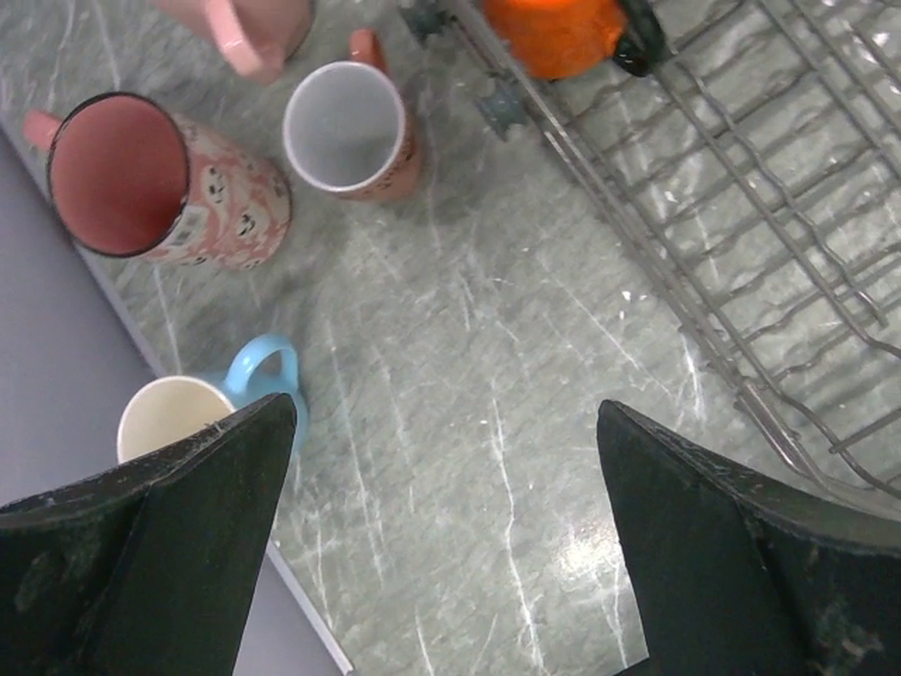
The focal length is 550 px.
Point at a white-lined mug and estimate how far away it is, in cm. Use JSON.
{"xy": [345, 128], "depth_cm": 33.8}
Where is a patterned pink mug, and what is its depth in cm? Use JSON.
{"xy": [155, 190], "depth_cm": 35.7}
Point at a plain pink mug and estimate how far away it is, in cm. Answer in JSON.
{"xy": [247, 28], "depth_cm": 30.3}
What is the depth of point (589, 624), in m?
0.372
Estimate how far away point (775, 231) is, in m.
0.332
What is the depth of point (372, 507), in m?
0.396
